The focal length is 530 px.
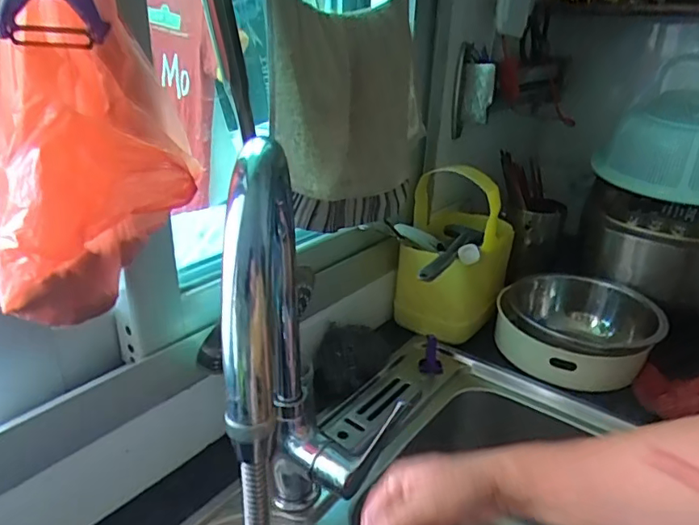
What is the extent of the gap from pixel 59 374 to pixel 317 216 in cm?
28.1

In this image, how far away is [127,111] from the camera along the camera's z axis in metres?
0.402

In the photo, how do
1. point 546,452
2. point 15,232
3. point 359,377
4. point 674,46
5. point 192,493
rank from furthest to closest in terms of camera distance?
point 674,46, point 359,377, point 192,493, point 546,452, point 15,232

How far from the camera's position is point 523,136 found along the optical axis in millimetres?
958

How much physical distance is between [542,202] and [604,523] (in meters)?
0.570

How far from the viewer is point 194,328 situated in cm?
53.3

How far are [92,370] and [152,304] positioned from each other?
0.087 meters

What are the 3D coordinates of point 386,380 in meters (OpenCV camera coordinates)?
(0.048, 0.152, 0.683)

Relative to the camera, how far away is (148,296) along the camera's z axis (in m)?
0.482

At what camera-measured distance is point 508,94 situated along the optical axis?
798 mm

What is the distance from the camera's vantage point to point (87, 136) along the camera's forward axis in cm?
33.4

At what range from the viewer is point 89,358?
495 millimetres

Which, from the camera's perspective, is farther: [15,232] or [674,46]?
[674,46]

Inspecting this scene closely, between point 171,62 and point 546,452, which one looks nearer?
point 546,452

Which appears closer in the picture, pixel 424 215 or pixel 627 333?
pixel 627 333

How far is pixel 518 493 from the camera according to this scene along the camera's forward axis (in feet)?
1.285

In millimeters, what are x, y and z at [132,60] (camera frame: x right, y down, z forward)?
(-165, -154, 402)

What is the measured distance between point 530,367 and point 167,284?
477 millimetres

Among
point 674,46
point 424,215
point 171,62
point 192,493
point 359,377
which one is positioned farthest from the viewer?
point 674,46

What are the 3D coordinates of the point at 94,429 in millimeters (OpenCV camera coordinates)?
(-225, 147, 465)

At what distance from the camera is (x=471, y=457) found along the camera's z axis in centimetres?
40.8

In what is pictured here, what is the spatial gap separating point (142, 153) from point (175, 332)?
0.224 m

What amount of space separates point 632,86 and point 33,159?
1.422 m
